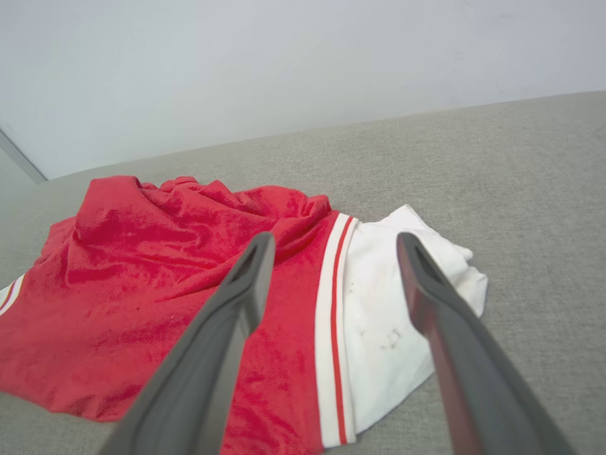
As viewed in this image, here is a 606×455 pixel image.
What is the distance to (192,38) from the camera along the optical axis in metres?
0.583

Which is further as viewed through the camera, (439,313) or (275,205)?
(275,205)

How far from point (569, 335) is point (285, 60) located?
0.585 m

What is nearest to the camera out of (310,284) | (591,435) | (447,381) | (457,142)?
(447,381)

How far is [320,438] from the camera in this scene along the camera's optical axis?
16.1 centimetres

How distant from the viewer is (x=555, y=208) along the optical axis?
217 millimetres

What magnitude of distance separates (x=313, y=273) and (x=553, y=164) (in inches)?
9.28

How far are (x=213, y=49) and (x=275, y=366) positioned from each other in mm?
595

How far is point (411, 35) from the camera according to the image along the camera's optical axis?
1.633 feet

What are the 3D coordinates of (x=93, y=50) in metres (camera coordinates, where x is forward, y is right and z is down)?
(0.641, -0.424, -0.359)

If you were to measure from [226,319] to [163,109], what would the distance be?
2.434 ft

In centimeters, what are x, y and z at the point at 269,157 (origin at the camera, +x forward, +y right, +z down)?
(40.6, -4.3, -9.1)

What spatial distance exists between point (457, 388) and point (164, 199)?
0.936 feet

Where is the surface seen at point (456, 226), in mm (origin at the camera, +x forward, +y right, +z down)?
(229, 119, -1)

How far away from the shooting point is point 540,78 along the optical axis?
49.0cm

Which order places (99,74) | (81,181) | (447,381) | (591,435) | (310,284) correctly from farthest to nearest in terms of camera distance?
(99,74) > (81,181) > (310,284) > (591,435) > (447,381)

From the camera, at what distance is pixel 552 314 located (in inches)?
6.54

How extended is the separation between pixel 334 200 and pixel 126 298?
0.632 ft

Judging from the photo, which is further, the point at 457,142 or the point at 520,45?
the point at 520,45

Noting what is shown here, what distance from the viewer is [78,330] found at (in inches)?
9.58

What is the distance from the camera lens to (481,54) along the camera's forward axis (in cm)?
49.0

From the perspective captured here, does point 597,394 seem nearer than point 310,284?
Yes

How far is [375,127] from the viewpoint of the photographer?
0.403 meters
